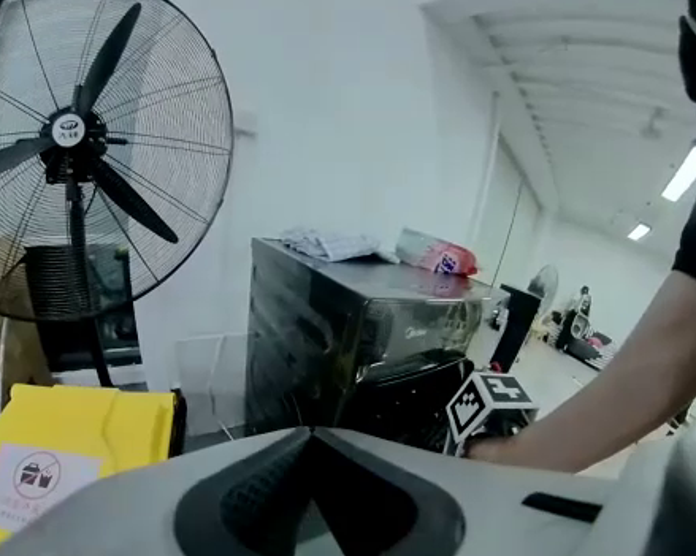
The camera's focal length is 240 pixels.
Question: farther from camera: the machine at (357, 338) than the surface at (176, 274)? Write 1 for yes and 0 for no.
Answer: 0

